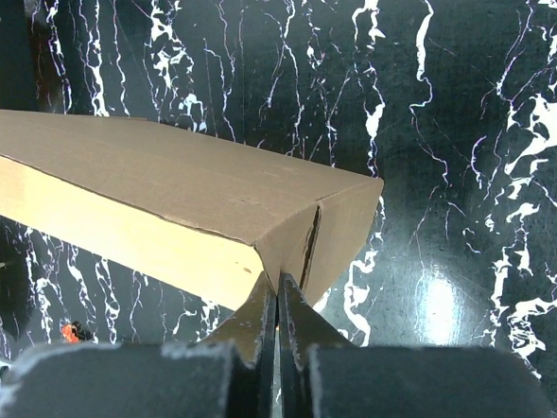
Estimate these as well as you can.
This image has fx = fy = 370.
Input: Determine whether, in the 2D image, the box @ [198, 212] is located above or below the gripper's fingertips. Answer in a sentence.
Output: The box @ [198, 212] appears above the gripper's fingertips in the 2D image.
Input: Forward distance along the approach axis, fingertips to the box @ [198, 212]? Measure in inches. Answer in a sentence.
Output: Projected onto the approach axis, the distance from the fingertips to the box @ [198, 212] comes to 0.9 in.
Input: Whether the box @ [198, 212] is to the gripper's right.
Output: no
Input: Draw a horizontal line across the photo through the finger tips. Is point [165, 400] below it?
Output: Yes.
